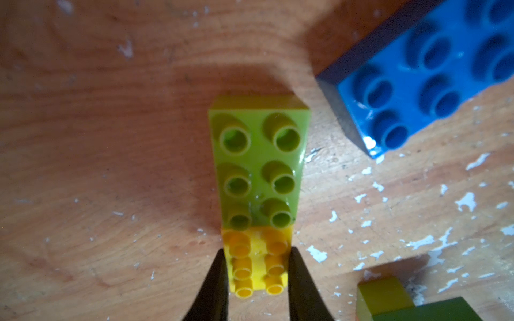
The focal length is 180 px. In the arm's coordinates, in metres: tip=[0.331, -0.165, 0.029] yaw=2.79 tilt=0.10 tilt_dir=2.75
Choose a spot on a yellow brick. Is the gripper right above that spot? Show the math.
Yellow brick: at (257, 261)
Going straight down, the gripper lands at: (259, 257)
Error right in the picture ≈ -0.002 m
Error up in the picture ≈ 0.005 m (measured in the arm's xy plane; from this camera angle, the point appears below the landing spot)
Picture right, in the arm's axes = (cos(yaw), sin(yaw)) = (cos(2.79), sin(2.79)) = (-0.939, 0.344)
Picture up, in the arm's axes = (-sin(yaw), cos(yaw)) = (-0.344, -0.939)
Move = error right * picture right + error up * picture up = -0.002 * (-0.939, 0.344) + 0.005 * (-0.344, -0.939) = (0.000, -0.005) m
Goal = tip + move = (0.331, -0.165) + (0.000, -0.005) = (0.331, -0.170) m
Length of the move = sqrt(0.000^2 + (-0.005)^2) = 0.005 m
Lined up (within 0.02 m)? 0.005 < 0.02, so yes
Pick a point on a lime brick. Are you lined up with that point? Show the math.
Lime brick: at (259, 161)
Going straight down, the gripper lands at: (259, 257)
Error right in the picture ≈ -0.001 m
Error up in the picture ≈ 0.059 m
Picture right, in the arm's axes = (cos(yaw), sin(yaw)) = (cos(2.79), sin(2.79)) = (-0.939, 0.344)
Picture up, in the arm's axes = (-sin(yaw), cos(yaw)) = (-0.344, -0.939)
Move = error right * picture right + error up * picture up = -0.001 * (-0.939, 0.344) + 0.059 * (-0.344, -0.939) = (-0.019, -0.056) m
Goal = tip + move = (0.331, -0.165) + (-0.019, -0.056) = (0.312, -0.221) m
Length of the move = sqrt((-0.019)^2 + (-0.056)^2) = 0.059 m
Lined up (within 0.02 m)? 0.059 >= 0.02, so no
